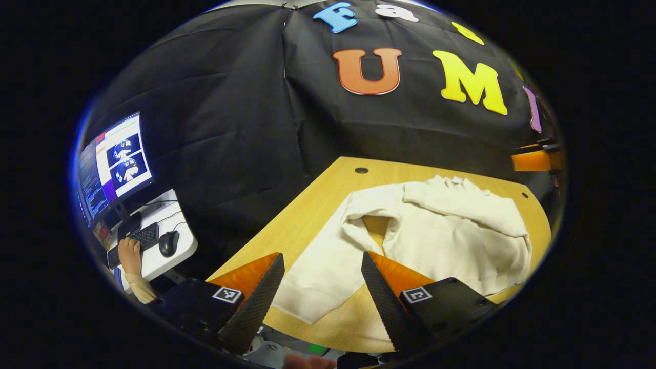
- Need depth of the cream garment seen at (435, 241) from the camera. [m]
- 0.249 metres
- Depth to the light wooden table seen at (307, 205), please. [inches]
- 16.9 inches
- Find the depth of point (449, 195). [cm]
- 39.2 centimetres
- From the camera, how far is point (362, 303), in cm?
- 18.2 centimetres
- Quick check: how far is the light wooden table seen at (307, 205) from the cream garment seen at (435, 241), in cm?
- 32.2 centimetres
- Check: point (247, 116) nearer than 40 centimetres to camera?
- nope
